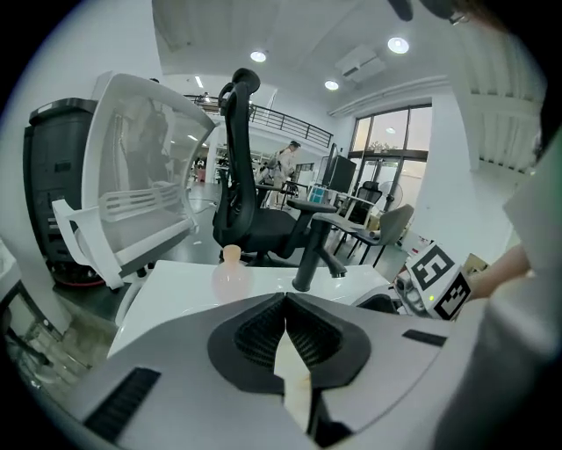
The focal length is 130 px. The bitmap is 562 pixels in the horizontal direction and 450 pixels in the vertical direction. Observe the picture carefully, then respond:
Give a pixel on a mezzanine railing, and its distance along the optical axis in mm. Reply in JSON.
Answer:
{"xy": [289, 119], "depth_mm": 4666}

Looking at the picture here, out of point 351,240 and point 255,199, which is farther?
point 351,240

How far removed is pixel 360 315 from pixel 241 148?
49.9 centimetres

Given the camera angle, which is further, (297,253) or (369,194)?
(369,194)

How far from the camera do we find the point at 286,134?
4.749 m

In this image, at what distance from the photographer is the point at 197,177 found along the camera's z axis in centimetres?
460.2

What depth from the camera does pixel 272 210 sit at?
3.329ft

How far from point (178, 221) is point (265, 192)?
0.634 m

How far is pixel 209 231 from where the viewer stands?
4.674ft

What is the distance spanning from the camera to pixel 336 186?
1.677 meters

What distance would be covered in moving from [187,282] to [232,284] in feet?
0.352

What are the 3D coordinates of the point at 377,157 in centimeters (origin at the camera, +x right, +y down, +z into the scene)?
(322.6, -233.6, 366.1)

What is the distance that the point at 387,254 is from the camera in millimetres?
2058

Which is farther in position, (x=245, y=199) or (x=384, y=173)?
(x=384, y=173)

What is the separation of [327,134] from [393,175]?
352.4 cm

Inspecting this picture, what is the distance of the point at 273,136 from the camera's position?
15.526ft

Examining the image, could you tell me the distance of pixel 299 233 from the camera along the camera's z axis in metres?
0.572

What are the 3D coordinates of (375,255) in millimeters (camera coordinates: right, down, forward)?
(1549, 481, 1923)
